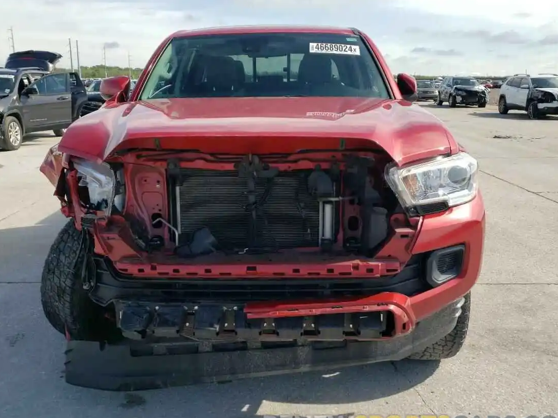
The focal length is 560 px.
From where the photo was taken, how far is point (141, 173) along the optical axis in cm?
247

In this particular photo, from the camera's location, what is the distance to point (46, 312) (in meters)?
2.83

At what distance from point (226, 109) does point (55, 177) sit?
1059 millimetres

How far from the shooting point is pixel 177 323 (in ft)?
7.18

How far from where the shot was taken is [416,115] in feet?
9.10

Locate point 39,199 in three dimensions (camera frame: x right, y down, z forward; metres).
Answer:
(-2.95, -0.12, 6.87)

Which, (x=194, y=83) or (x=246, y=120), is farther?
(x=194, y=83)

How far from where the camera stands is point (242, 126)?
234 cm

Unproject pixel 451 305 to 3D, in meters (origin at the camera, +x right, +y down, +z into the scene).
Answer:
(0.77, 0.43, 2.50)

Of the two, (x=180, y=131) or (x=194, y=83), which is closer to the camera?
(x=180, y=131)

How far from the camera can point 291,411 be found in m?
2.62

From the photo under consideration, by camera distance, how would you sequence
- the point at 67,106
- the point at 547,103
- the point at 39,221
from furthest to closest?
the point at 547,103, the point at 67,106, the point at 39,221

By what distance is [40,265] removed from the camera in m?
4.51

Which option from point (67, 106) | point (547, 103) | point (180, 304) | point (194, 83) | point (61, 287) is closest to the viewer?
point (180, 304)

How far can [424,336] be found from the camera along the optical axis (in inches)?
96.8

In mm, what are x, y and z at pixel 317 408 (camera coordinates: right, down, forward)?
(182, 940, 2648)

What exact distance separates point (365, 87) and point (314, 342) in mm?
1882

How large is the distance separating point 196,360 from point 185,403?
43cm

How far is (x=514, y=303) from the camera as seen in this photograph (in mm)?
3823

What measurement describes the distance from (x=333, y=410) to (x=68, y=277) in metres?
1.39

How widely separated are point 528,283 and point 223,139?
9.75 ft

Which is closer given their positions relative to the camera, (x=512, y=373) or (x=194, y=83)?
(x=512, y=373)

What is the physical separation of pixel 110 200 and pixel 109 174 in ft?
0.37
